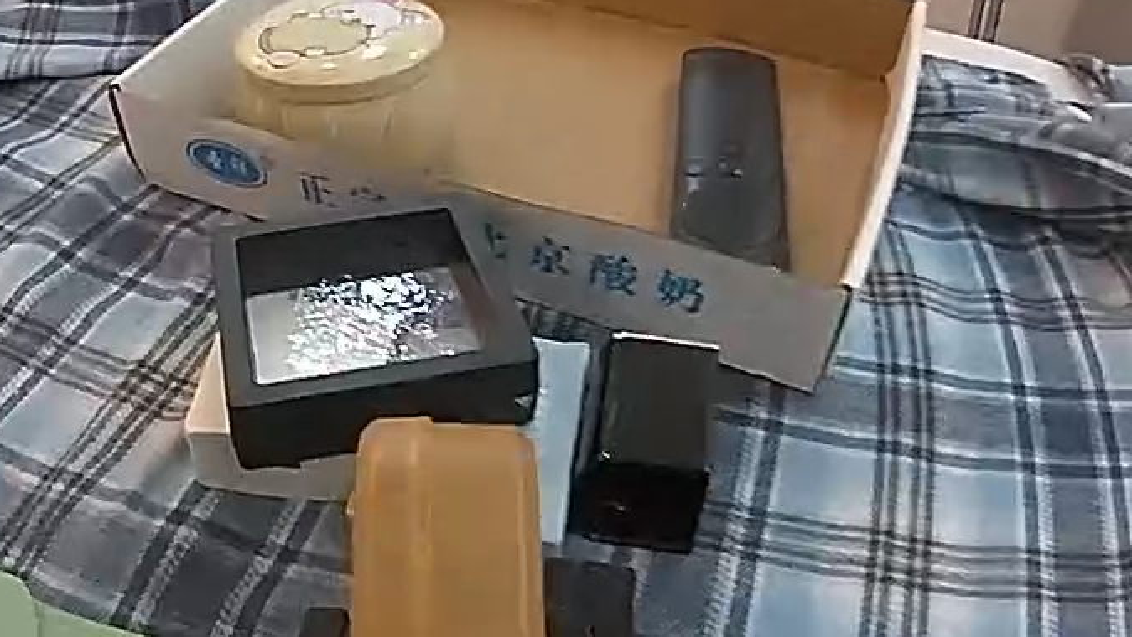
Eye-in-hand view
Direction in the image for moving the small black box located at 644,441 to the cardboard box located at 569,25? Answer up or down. up
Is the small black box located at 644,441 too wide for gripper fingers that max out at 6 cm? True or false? false
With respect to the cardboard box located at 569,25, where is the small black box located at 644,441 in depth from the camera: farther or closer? closer
